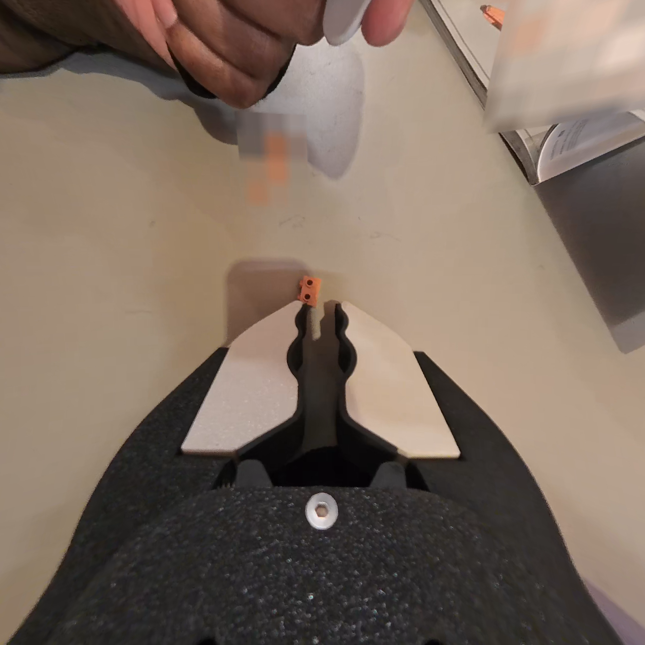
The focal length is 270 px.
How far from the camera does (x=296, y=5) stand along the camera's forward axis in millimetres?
95

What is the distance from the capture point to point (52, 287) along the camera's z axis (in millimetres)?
149

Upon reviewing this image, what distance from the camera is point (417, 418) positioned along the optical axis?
7.2cm

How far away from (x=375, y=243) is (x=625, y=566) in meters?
0.225

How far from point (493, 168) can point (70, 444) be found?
0.293m

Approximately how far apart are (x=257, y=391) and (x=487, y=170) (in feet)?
0.650

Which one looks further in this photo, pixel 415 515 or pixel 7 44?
pixel 7 44

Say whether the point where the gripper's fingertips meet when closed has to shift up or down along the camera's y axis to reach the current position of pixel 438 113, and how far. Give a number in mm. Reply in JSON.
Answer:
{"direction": "up", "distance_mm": 130}

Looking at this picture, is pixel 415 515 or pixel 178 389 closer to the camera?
pixel 415 515

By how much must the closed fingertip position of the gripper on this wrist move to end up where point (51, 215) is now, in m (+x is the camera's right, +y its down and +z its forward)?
(-0.154, -0.053, 0.010)

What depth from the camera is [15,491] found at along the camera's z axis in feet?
0.442

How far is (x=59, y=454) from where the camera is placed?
13.8cm

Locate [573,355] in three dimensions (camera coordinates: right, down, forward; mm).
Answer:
(151, 20, 162)

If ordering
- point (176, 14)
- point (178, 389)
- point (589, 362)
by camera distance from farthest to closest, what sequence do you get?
point (589, 362), point (176, 14), point (178, 389)

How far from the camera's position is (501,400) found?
0.156m

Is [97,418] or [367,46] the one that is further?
[367,46]

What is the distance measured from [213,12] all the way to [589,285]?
23.5 centimetres

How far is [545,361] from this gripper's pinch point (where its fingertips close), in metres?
0.137

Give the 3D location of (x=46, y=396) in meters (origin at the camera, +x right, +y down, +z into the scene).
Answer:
(-0.144, 0.039, 0.142)

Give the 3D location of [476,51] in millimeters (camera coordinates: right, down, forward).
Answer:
(103, -181, 181)

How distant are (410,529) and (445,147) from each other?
20.8cm

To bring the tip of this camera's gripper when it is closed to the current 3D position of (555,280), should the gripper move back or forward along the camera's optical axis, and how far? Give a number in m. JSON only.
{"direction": "forward", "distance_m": 0.024}

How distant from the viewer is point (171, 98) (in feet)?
0.555

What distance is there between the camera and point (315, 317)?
15.6 centimetres

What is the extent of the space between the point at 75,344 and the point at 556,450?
10.76 inches

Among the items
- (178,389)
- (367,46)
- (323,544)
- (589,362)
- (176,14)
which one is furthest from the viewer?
(367,46)

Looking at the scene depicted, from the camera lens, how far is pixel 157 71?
0.566 feet
